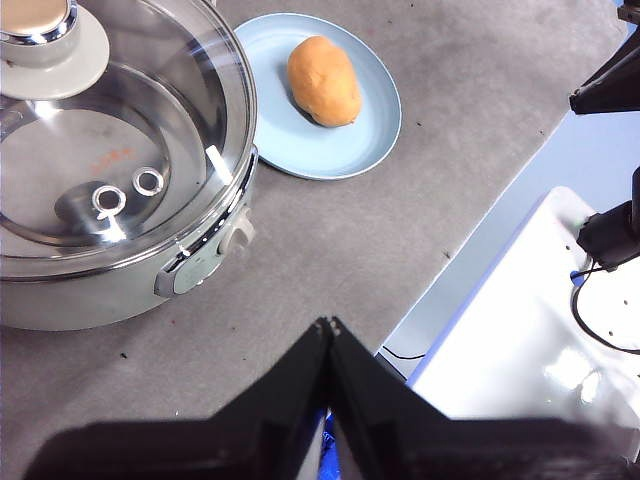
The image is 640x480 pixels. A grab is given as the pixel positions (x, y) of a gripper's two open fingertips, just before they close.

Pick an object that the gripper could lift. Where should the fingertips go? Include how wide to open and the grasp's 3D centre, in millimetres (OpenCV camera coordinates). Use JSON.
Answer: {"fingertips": [[281, 88], [361, 89]], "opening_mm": 89, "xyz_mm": [-5, -158, 475]}

